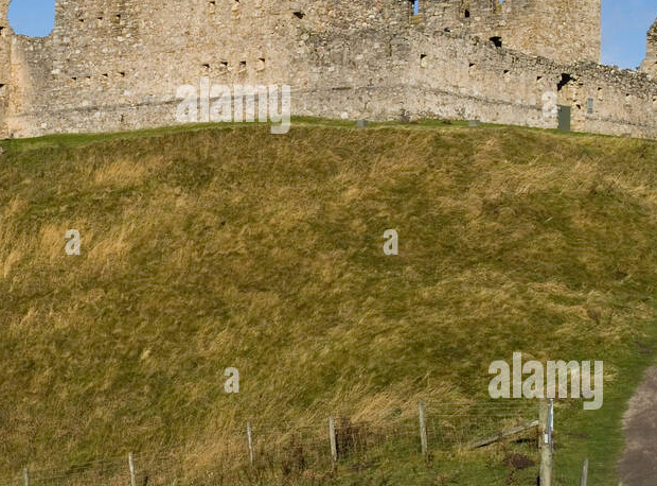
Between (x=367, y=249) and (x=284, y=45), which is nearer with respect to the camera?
(x=367, y=249)

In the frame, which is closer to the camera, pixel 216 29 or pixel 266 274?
pixel 266 274

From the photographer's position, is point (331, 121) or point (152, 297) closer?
point (152, 297)

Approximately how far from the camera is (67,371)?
1430 inches

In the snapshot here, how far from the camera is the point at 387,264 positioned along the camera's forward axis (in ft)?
126

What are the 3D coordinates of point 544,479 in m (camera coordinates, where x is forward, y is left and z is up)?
(23.28, -3.86, -4.23)

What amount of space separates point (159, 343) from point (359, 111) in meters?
17.0

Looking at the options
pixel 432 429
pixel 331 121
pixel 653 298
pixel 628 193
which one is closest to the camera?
pixel 432 429

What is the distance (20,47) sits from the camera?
5869 centimetres

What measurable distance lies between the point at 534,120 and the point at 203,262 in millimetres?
20019

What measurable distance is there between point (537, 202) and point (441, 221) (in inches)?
134

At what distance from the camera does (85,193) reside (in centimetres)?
4637

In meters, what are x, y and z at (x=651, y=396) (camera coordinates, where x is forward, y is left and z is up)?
(28.88, -7.17, -3.39)

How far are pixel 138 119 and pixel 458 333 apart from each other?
88.8 feet

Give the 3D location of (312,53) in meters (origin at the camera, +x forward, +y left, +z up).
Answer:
(51.77, 0.67, 7.86)

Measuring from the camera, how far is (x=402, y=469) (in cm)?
2614

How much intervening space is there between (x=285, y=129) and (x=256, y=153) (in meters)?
2.16

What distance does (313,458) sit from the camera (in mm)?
27655

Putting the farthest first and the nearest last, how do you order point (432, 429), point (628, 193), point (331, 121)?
point (331, 121) > point (628, 193) > point (432, 429)

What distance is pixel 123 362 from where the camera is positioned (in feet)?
118

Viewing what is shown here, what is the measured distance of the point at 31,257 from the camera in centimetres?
4261

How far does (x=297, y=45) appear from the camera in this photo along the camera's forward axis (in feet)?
172

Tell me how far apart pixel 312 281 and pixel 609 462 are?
47.9 ft
